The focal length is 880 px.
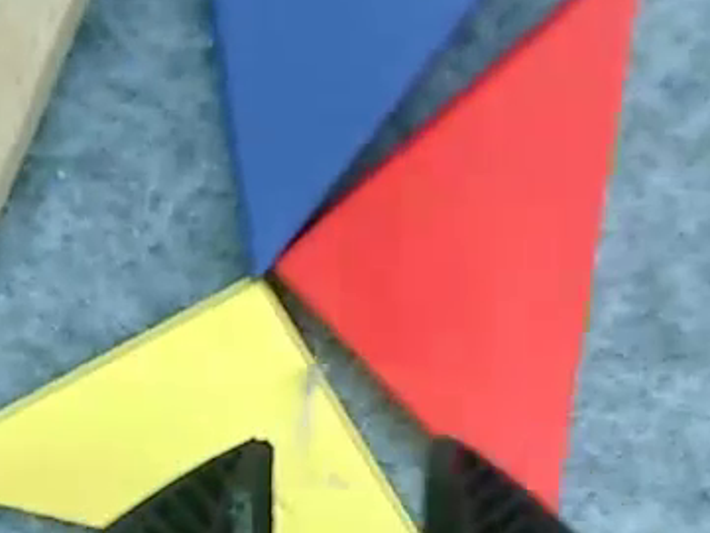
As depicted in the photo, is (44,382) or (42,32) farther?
(44,382)

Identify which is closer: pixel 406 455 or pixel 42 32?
pixel 42 32

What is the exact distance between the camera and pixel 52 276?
142 millimetres

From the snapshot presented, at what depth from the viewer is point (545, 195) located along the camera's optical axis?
0.435ft

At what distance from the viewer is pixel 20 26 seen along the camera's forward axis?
0.402 feet

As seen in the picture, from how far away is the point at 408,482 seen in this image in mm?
155

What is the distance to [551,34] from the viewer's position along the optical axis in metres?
0.126

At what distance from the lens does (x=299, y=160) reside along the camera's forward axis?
129mm

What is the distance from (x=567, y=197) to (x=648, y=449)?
5.1 cm

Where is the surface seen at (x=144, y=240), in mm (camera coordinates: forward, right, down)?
(141, -34, -4)

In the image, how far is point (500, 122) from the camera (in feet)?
0.424

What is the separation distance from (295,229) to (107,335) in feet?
0.126

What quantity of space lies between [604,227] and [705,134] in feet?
0.066

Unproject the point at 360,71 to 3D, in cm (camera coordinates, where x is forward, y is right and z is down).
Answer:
(12.5, 0.1, -2.7)

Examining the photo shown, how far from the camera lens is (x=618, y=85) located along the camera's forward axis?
128 mm

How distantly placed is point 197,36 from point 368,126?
0.096 feet

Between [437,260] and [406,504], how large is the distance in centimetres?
4.8

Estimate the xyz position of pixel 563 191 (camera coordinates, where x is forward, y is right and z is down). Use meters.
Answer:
(0.133, 0.031, -0.011)

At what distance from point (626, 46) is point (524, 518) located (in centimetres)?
6.7

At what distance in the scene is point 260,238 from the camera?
13.2 centimetres
